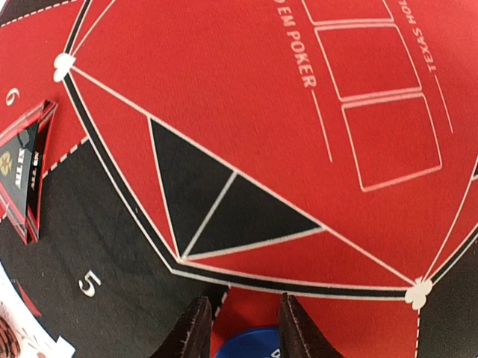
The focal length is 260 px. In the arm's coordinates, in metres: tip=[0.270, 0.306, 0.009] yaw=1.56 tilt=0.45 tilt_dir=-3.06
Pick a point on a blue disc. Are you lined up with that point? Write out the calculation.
Blue disc: pixel (259, 342)
Going straight down, the gripper lands at: (243, 306)
Gap right in the image ~ 0.006 m
Gap up in the image ~ -0.018 m
Image right, in the arm's axes = (cos(yaw), sin(yaw)) = (cos(1.56), sin(1.56)) = (0.011, 1.000)
Image up, in the arm's axes = (-sin(yaw), cos(yaw)) = (-1.000, 0.011)
Move = gap right * image right + gap up * image up = 0.006 * (0.011, 1.000) + (-0.018) * (-1.000, 0.011) = (0.018, 0.006) m
New position = tip + move = (0.270, 0.306) + (0.018, 0.006) = (0.288, 0.312) m
Length of the move = sqrt(0.018**2 + 0.006**2) = 0.019 m
Lined up (within 0.02 m)? 0.019 < 0.02, so yes
